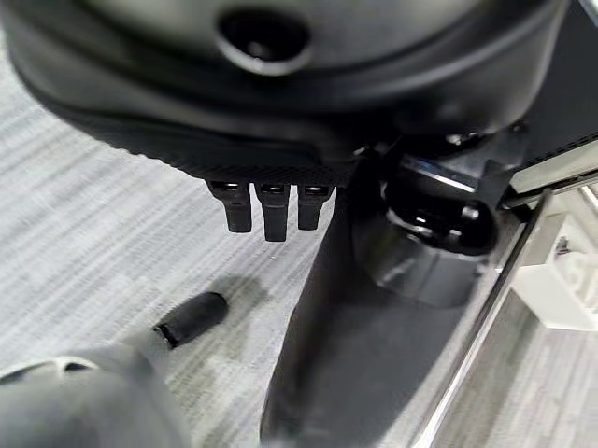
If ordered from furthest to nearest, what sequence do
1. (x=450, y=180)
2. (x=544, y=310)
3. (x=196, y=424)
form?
(x=544, y=310), (x=196, y=424), (x=450, y=180)

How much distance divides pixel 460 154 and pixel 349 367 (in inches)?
2.28

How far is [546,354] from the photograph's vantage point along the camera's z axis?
2.734ft

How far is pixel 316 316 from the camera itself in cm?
7.7

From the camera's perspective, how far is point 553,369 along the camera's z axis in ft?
2.741

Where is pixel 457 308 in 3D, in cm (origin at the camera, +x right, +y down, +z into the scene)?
(3.3, 1.7, 6.5)

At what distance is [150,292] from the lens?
21.69 inches

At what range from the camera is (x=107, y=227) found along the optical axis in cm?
55.2

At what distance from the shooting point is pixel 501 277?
613 millimetres

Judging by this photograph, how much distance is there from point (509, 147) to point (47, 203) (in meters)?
0.715

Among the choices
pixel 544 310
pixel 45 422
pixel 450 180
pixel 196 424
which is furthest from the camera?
pixel 544 310

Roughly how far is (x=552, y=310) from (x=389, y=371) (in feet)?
3.298

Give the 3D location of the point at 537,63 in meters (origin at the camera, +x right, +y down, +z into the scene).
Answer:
(0.038, -0.029, 0.047)

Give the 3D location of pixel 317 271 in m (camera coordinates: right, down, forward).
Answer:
(0.001, 0.010, 0.080)

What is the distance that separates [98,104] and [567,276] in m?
0.959

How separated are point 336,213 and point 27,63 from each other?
2.53 inches

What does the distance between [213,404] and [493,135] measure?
63.9 cm

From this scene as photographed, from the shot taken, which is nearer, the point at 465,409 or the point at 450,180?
the point at 450,180

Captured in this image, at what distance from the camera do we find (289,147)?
6.1 cm

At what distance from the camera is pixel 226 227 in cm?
61.6

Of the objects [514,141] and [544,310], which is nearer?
[514,141]

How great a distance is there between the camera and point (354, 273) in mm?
66

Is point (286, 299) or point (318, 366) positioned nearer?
point (318, 366)
